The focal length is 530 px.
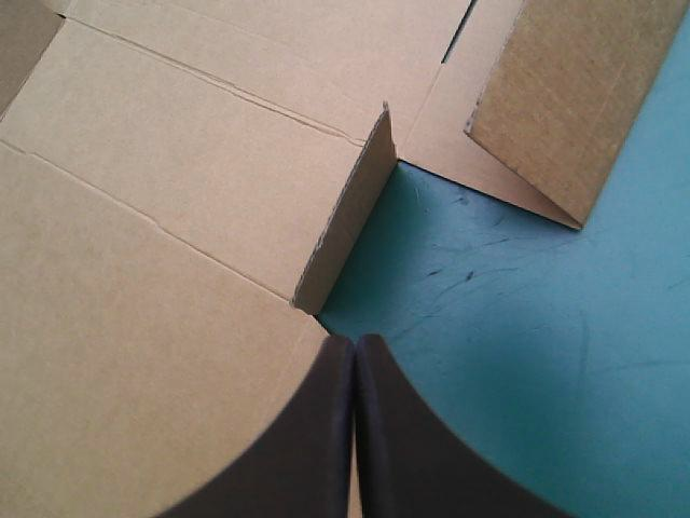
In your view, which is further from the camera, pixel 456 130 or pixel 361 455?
pixel 456 130

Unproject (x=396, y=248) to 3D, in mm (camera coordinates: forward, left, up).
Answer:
(302, -30, -8)

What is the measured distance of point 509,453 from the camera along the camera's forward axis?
0.264 meters

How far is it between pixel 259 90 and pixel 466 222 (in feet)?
0.532

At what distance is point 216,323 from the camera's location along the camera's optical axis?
1.068 feet

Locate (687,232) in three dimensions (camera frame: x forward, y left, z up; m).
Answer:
(0.260, -0.166, 0.001)

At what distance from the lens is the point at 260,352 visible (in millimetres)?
313

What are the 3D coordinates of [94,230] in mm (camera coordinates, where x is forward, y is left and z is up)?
(366, 170, 2)

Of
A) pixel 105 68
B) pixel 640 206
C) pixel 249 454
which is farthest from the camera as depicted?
pixel 105 68

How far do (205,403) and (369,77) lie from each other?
22.0cm

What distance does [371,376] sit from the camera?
97 millimetres

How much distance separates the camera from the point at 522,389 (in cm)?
26.8

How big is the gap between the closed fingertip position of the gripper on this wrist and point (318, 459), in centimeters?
5.0

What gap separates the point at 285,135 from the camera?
338mm

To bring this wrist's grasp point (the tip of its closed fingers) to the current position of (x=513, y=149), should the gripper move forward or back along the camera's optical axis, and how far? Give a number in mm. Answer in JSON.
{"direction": "forward", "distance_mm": 103}

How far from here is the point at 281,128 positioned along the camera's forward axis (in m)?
0.340

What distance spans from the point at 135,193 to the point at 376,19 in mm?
196

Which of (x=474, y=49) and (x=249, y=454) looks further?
(x=474, y=49)

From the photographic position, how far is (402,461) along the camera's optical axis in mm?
72

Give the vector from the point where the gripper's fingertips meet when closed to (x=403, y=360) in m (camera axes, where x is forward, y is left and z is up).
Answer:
(0.166, -0.031, -0.037)

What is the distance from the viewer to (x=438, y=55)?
1.048ft

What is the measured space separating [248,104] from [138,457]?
229 mm

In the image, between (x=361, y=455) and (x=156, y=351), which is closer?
(x=361, y=455)

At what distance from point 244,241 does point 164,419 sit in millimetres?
117

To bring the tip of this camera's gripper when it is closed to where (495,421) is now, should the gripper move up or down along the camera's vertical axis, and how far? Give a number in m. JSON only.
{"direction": "down", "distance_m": 0.062}

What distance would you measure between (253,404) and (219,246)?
0.098 metres

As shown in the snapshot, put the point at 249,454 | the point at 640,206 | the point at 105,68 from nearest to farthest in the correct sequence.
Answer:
1. the point at 249,454
2. the point at 640,206
3. the point at 105,68
